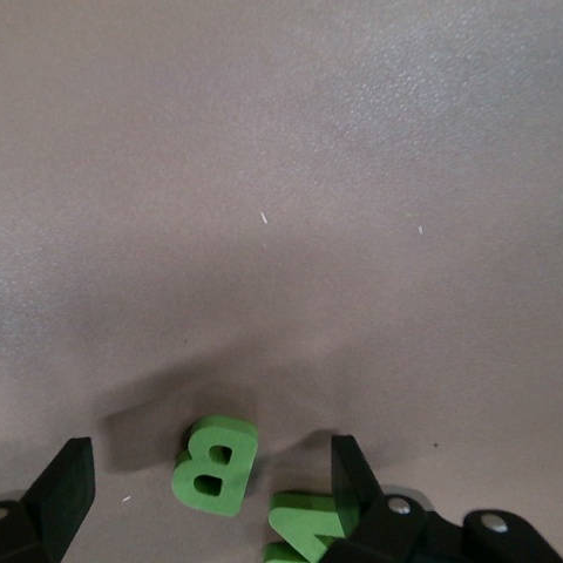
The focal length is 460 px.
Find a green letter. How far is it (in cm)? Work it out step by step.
Pixel: (211, 472)
Opposite edges: (201, 509), (227, 418)
Size in the image = √((227 − 201)² + (509 − 418)²) = 95 px
True size ≈ 3.4 cm
Depth = focal length × true size / size in the image = 460 × 3.4 / 95 = 16.5 cm
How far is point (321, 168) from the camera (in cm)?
14.2
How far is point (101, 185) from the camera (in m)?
0.145
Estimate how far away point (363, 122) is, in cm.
14.0
